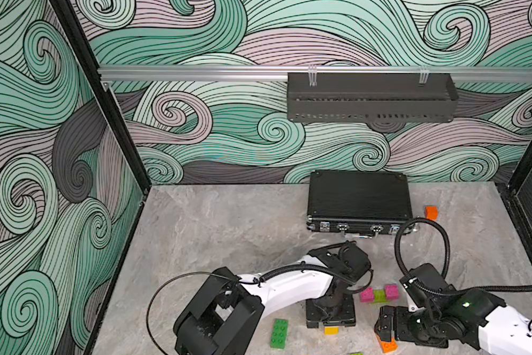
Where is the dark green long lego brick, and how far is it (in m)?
(280, 330), 0.910 m
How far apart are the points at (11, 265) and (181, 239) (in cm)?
41.8
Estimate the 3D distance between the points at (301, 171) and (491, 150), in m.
0.587
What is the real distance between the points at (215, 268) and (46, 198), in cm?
41.7
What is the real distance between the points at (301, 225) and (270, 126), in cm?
30.1
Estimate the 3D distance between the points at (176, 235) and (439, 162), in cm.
83.0
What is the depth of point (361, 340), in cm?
91.2
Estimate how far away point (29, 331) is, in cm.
77.4
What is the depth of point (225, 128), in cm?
112.8
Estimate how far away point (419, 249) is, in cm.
108.2
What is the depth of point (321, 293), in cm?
66.5
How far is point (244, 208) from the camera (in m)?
1.192
